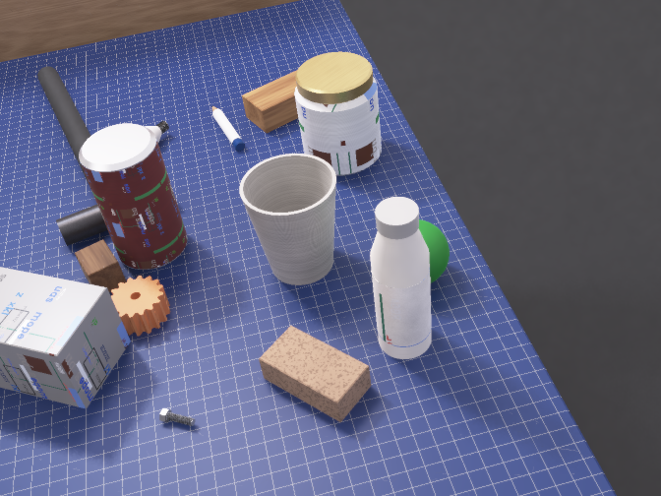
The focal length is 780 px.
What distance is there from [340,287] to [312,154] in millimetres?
167

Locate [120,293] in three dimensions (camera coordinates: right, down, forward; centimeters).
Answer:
(-17.9, 3.9, 66.3)

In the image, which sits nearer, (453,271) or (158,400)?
(158,400)

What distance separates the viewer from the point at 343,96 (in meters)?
0.721

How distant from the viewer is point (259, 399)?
0.597 metres

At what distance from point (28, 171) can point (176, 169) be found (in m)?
0.170

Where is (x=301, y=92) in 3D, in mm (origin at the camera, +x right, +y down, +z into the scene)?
(-28, -148, 737)

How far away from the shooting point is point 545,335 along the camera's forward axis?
1464 millimetres

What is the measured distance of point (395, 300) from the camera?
0.564 meters

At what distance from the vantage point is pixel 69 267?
730 millimetres

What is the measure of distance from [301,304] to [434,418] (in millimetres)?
159

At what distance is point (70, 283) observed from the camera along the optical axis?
2.017 ft

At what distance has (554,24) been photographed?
7.554 ft

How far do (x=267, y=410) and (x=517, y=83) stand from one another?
1703 mm

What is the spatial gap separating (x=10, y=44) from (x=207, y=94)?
13.61 inches

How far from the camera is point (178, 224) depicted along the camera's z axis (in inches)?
27.87

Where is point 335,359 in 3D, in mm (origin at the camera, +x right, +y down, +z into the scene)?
(4, 84, 583)

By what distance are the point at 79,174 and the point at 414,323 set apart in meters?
0.442

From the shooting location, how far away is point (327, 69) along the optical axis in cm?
74.6
